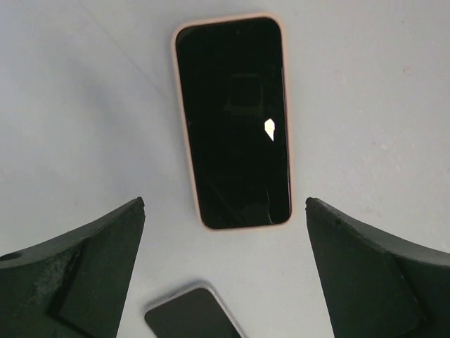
How far does the hand have to reach forward to get level with the phone at (230, 65) (cm)? Digits only. -> 9.0
How far do I need to slide sideways to line up with the phone at (230, 65) (cm)? Digits only. Use signs: + is left. -> -0.4
